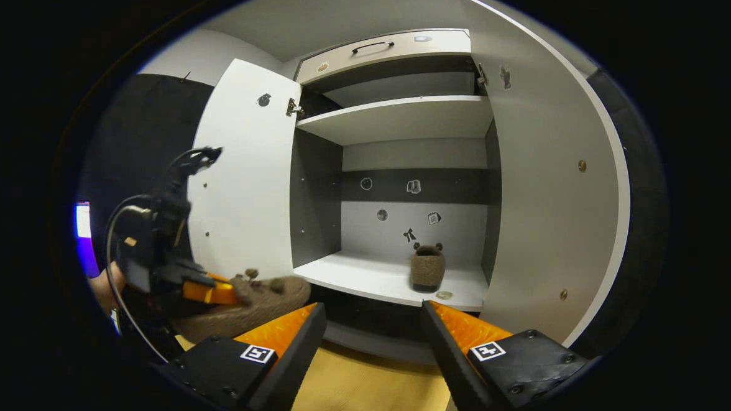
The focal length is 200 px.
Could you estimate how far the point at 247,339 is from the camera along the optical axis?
71mm

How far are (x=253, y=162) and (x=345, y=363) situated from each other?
64.9 cm

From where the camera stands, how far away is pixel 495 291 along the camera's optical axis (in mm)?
237

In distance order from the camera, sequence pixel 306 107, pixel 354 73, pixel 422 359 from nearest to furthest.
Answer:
1. pixel 422 359
2. pixel 354 73
3. pixel 306 107

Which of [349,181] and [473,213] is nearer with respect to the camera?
[473,213]

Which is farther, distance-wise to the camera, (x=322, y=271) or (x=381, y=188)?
(x=381, y=188)

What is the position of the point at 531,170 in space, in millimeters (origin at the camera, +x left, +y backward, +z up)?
(-179, -155, 48)

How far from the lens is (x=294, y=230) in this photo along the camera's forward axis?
0.511 m

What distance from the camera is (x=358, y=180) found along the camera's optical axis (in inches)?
27.79

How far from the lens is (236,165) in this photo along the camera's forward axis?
1.104ft

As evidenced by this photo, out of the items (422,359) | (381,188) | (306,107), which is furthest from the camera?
(381,188)

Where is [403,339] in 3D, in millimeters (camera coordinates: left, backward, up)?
(-95, -395, -394)

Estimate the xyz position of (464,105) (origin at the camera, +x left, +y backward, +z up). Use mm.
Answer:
(-205, -329, 244)

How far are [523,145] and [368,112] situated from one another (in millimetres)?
350

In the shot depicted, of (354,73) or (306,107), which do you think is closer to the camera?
(354,73)

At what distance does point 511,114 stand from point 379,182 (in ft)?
1.667

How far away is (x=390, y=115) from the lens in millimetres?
438

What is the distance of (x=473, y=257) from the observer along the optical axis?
52.9 cm

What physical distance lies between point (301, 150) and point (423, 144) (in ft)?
1.248

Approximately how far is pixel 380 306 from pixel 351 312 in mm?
101

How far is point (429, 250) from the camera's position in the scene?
47.2cm

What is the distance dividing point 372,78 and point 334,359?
0.945 meters

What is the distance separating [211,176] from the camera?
11.26 inches
